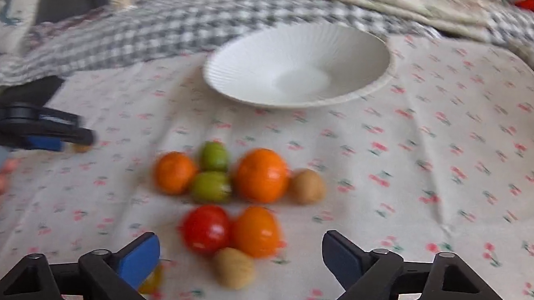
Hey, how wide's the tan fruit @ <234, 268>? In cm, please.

Maybe 2.5 cm.

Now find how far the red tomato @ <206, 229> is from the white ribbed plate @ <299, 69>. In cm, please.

26.0 cm or so.

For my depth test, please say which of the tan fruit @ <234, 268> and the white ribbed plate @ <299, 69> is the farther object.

The white ribbed plate is the more distant one.

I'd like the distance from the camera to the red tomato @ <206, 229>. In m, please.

0.197 m or so.

